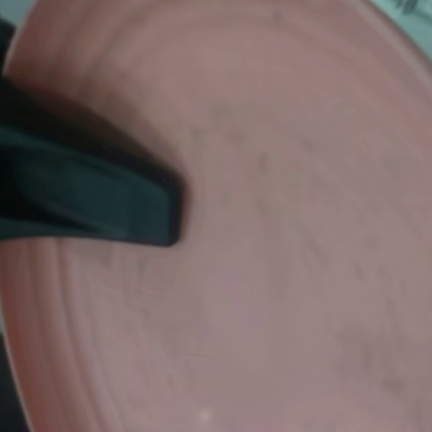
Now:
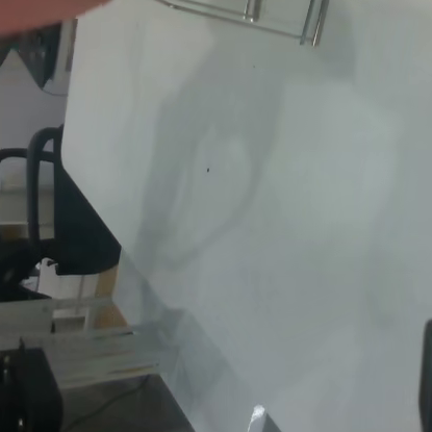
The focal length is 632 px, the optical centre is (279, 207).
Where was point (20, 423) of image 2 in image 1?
out of view
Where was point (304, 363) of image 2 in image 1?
out of view
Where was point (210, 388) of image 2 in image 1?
hidden
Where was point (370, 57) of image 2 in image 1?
out of view
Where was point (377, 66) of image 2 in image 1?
out of view
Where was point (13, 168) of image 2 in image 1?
hidden
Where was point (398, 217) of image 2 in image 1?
out of view
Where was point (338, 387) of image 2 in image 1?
out of view
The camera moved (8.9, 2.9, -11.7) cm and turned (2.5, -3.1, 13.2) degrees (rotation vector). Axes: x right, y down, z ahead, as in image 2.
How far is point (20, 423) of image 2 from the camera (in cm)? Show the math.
Match in image 1: out of view, so can't triangulate
Depth by eye ≈ 58.1 cm
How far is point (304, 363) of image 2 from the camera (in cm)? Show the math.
Match in image 1: out of view, so can't triangulate
Depth by eye ≈ 44.4 cm
